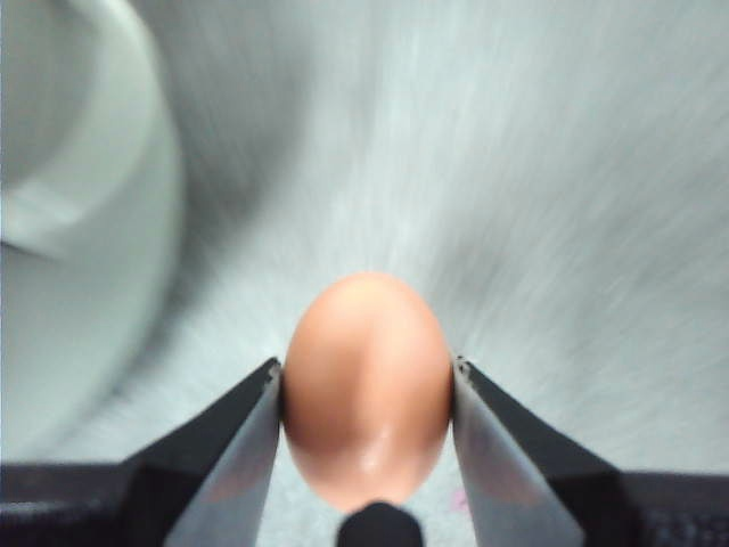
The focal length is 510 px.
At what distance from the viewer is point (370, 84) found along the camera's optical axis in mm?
247

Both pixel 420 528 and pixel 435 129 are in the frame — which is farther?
pixel 435 129

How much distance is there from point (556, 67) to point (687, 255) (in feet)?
0.346

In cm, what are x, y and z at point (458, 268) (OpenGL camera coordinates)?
(3.9, 0.2, -23.4)

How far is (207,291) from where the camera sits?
237 mm

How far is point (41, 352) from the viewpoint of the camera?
6.73 inches

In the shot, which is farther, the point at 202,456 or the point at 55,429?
the point at 55,429

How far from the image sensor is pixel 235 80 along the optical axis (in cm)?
24.9

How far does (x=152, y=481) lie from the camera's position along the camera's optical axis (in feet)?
0.209

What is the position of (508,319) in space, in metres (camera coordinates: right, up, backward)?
(0.060, -0.021, -0.230)

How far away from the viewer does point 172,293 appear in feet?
0.777

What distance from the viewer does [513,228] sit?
0.236 meters

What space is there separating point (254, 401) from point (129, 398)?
0.516 feet

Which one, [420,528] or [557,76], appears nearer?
[420,528]

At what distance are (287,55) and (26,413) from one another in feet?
0.612

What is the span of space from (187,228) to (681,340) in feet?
0.748

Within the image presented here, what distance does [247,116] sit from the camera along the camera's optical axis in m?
0.247

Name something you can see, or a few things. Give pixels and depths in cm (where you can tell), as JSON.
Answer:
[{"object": "pot", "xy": [80, 228]}, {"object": "egg", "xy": [367, 343], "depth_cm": 11.4}]
